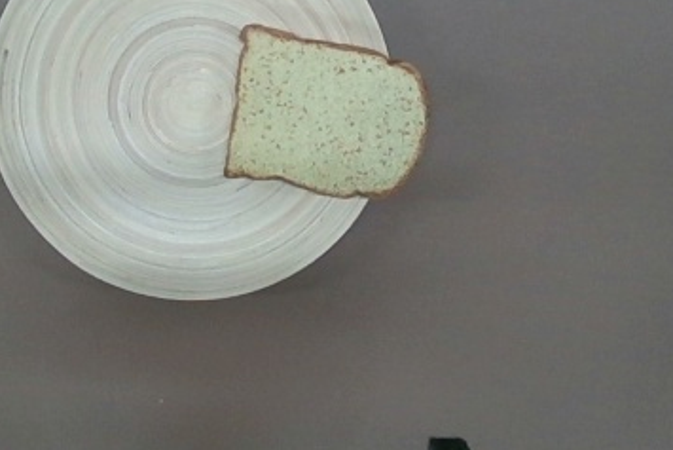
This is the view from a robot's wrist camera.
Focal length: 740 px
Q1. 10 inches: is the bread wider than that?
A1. nope

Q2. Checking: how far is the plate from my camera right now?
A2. The plate sits about 22.4 inches away.

